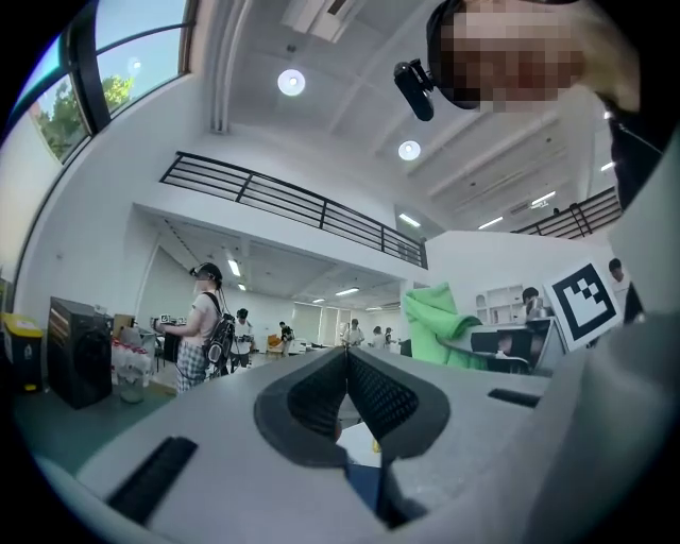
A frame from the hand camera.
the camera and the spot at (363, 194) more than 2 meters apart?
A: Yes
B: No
A: Yes
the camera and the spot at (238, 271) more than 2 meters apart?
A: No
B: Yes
B: Yes
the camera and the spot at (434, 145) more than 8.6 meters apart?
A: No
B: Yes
A: No
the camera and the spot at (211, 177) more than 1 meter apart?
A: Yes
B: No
A: Yes
